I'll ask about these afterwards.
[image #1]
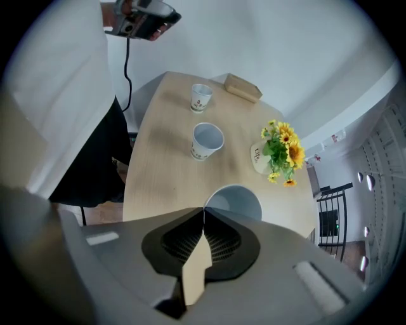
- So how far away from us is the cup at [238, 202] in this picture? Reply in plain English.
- The camera is 12.9 cm from the cup at [238, 202].
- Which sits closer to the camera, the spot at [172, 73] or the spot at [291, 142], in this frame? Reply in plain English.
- The spot at [291, 142] is nearer the lens.
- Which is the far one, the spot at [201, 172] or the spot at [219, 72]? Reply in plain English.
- I think the spot at [219, 72].
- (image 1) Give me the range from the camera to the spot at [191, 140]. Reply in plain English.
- I'd estimate 29.3 cm.
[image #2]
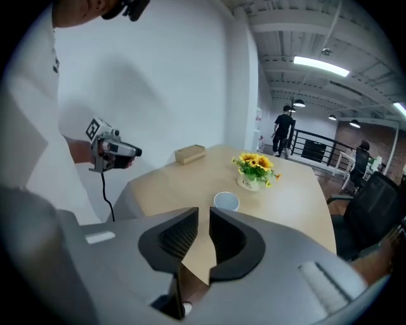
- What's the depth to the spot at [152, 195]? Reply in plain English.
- Estimated at 41.0 cm.
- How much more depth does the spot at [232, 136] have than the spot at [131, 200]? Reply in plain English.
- 77.9 cm behind.
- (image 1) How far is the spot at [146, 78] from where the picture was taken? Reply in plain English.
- Approximately 44.1 cm.
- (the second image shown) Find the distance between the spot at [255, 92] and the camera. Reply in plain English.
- I'd say 115.7 cm.
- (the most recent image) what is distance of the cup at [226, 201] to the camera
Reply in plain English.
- Estimated at 30.1 cm.
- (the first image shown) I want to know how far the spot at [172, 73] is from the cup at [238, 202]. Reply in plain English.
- Straight line: 67.8 cm.
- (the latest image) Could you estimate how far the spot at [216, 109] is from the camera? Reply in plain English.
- 95.7 cm.
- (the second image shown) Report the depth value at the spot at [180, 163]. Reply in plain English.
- Somewhere near 69.7 cm.
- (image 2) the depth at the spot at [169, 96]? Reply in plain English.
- Approximately 55.1 cm.
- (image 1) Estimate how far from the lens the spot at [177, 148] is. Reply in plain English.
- Maybe 27.0 cm.
